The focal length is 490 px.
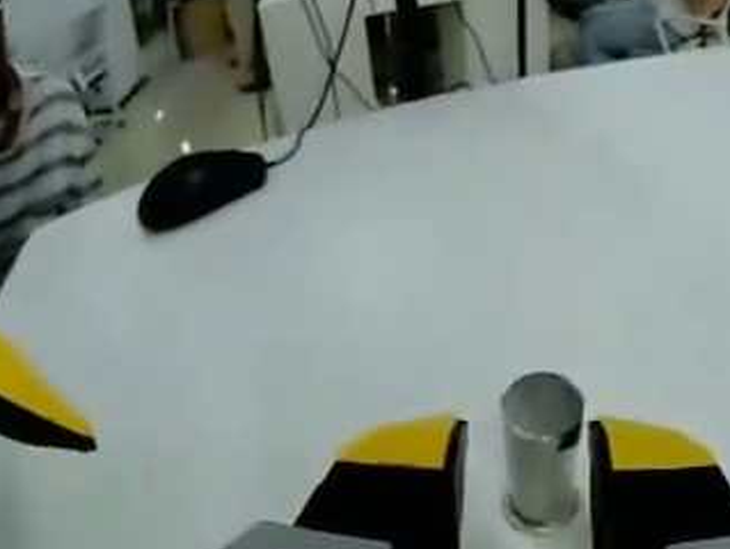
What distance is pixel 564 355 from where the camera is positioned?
188mm

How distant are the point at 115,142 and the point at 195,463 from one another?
349.4 cm

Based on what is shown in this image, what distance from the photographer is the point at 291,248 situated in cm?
29.4

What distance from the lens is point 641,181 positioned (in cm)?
27.1

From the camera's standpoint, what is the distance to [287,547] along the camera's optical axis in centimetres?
6.6

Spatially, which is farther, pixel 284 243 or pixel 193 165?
pixel 193 165

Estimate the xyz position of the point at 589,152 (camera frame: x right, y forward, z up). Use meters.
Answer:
(0.160, 0.313, 0.088)

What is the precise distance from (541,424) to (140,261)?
0.993 ft

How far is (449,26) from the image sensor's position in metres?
1.813

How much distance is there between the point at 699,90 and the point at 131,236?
53.9 centimetres

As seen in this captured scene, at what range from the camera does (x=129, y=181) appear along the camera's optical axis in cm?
242.9

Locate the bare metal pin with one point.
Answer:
(538, 449)

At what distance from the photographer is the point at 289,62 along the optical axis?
1.867 m

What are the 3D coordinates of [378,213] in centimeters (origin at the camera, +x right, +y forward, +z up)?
(0.9, 30.5, 3.8)

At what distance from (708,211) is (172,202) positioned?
365mm

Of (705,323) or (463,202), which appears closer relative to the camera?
(705,323)

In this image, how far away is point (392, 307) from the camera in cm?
23.6

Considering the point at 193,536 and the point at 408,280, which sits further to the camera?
the point at 408,280
